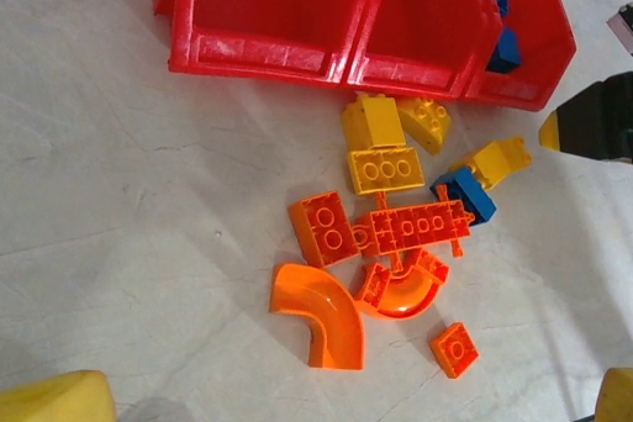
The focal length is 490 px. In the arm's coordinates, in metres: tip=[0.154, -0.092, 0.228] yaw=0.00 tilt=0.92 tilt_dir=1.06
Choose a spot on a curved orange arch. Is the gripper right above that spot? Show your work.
Curved orange arch: at (305, 291)
Spot straight below the gripper: (139, 378)
Error right in the picture ≈ 0.094 m
Error up in the picture ≈ 0.054 m
Picture right, in the arm's axes = (cos(yaw), sin(yaw)) = (cos(0.00), sin(0.00)) = (1.000, 0.000)
Picture up, in the arm's axes = (-sin(yaw), cos(yaw)) = (0.000, 1.000)
Move = error right × picture right + error up × picture up = 0.094 × (1.000, 0.000) + 0.054 × (0.000, 1.000) = (0.094, 0.054) m
Goal = tip + move = (0.154, -0.092) + (0.094, 0.054) = (0.248, -0.038) m
Length of the move = √(0.094² + 0.054²) = 0.108 m
Lined up (within 0.02 m)? 0.108 ≥ 0.02, so no
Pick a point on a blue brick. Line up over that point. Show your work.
Blue brick: at (462, 183)
Spot straight below the gripper: (139, 378)
Error right in the picture ≈ 0.223 m
Error up in the picture ≈ 0.150 m
Picture right, in the arm's axes = (cos(yaw), sin(yaw)) = (cos(0.00), sin(0.00)) = (1.000, 0.000)
Picture up, in the arm's axes = (-sin(yaw), cos(yaw)) = (0.000, 1.000)
Move = error right × picture right + error up × picture up = 0.223 × (1.000, 0.000) + 0.150 × (0.000, 1.000) = (0.223, 0.150) m
Goal = tip + move = (0.154, -0.092) + (0.223, 0.150) = (0.377, 0.058) m
Length of the move = √(0.223² + 0.150²) = 0.269 m
Lined up to begin with (within 0.02 m)? 0.269 ≥ 0.02, so no
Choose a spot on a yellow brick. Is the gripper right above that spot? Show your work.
Yellow brick: at (372, 121)
Spot straight below the gripper: (139, 378)
Error right in the picture ≈ 0.134 m
Error up in the picture ≈ 0.180 m
Picture right, in the arm's axes = (cos(yaw), sin(yaw)) = (cos(0.00), sin(0.00)) = (1.000, 0.000)
Picture up, in the arm's axes = (-sin(yaw), cos(yaw)) = (0.000, 1.000)
Move = error right × picture right + error up × picture up = 0.134 × (1.000, 0.000) + 0.180 × (0.000, 1.000) = (0.134, 0.180) m
Goal = tip + move = (0.154, -0.092) + (0.134, 0.180) = (0.288, 0.088) m
Length of the move = √(0.134² + 0.180²) = 0.224 m
Lined up (within 0.02 m)? 0.224 ≥ 0.02, so no
